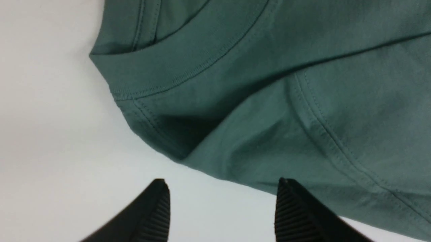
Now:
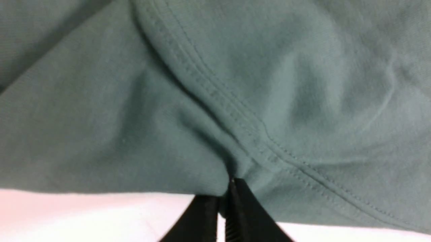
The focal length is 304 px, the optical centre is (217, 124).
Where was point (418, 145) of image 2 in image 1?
out of view
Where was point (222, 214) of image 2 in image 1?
on the gripper
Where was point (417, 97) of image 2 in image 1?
out of view
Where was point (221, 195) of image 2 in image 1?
on the gripper
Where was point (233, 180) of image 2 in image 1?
on the gripper
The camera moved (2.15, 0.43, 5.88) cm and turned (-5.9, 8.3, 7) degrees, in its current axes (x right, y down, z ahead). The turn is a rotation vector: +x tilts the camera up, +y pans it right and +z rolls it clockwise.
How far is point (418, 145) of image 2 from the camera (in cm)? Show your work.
In image 1: out of view, so can't triangulate
Depth ≈ 12.6 cm
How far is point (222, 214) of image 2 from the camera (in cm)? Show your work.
In image 1: it moves with the camera, so can't triangulate
Depth ≈ 11.8 cm
